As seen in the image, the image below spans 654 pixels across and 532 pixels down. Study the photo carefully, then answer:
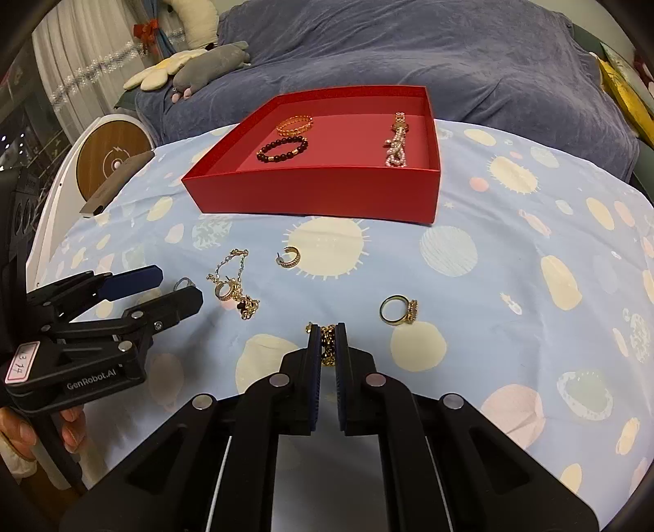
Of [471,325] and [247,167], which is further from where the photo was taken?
[247,167]

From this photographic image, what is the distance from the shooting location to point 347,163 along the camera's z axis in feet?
0.839

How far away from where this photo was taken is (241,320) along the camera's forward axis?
0.556 feet

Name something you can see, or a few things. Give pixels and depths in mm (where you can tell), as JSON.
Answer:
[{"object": "gold chain", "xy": [327, 344]}, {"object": "bench", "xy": [491, 254], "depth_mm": 163}, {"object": "red box", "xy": [319, 192], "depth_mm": 191}]

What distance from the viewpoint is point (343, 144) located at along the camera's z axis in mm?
285

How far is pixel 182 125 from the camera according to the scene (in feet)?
2.886

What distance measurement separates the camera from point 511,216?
6.95 inches

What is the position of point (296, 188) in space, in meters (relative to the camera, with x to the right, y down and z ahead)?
(-0.024, -0.061, 0.193)

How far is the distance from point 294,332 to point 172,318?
77 mm

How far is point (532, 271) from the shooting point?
14.3 cm

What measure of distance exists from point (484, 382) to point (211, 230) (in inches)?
10.08

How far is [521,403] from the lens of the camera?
0.324ft

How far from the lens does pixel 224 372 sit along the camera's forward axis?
14.7 cm

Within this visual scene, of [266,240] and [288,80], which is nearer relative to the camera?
[266,240]

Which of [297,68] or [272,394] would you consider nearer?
[272,394]

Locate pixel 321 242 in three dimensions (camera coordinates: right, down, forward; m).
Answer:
(-0.005, -0.018, 0.197)

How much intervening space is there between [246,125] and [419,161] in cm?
23.1

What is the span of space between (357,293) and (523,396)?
132 millimetres
